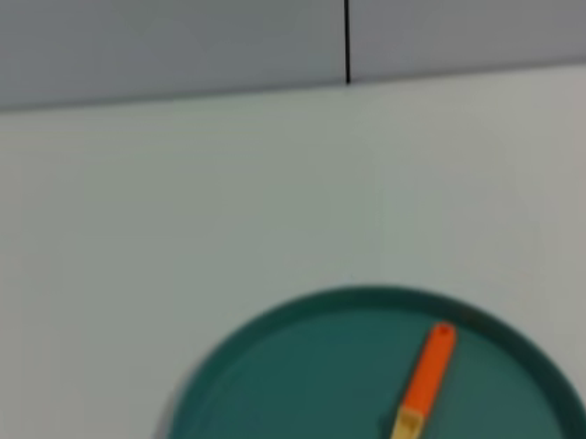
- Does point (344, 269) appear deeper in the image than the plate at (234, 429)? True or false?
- true
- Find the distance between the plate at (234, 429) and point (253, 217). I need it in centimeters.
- 19.8 centimeters
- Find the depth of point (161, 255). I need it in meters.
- 0.617 meters
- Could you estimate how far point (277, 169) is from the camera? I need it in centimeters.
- 69.1 centimeters
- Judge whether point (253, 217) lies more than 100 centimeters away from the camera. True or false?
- false
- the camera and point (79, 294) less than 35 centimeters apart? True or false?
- false
